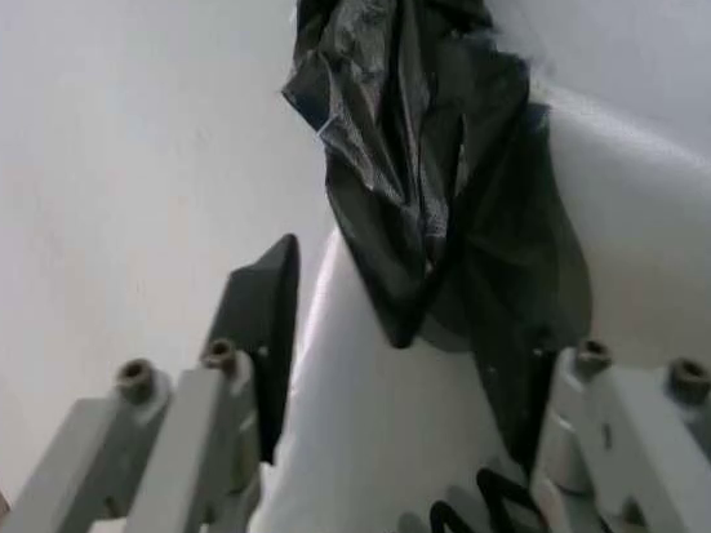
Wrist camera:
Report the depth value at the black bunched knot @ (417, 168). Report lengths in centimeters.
Roughly 10.7 cm.
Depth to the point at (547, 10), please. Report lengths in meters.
Roughly 0.130 m.
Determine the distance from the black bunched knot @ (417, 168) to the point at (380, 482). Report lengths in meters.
Roughly 0.101 m.
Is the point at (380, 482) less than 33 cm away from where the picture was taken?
Yes.
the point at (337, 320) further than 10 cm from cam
Yes.
